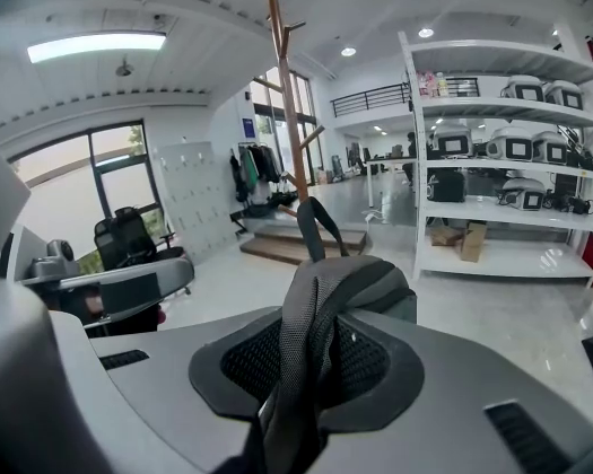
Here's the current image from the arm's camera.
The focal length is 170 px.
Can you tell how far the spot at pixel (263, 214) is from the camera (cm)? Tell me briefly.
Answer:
335 centimeters.
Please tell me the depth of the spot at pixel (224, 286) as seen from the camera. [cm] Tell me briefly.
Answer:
Close to 186 centimeters.
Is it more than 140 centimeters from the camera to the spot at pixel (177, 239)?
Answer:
Yes
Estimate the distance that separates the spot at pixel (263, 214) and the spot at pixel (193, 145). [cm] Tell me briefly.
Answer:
roughly 176 centimeters
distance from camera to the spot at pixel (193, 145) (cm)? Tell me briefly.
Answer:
Estimated at 217 centimeters.
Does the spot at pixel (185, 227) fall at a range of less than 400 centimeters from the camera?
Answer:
Yes
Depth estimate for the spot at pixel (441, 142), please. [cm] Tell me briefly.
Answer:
Maybe 91 centimeters.
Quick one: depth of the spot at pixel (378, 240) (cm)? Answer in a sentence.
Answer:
It's about 192 centimeters away.
